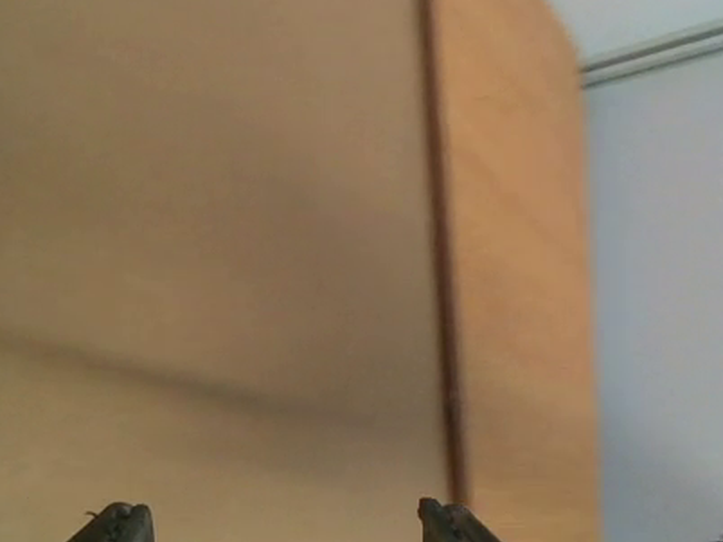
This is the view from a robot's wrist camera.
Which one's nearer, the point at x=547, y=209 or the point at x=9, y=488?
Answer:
the point at x=9, y=488
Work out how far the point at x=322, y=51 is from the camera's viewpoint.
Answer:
387 mm
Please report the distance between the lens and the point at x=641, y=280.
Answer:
809 mm
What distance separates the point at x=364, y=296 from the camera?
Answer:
389 mm
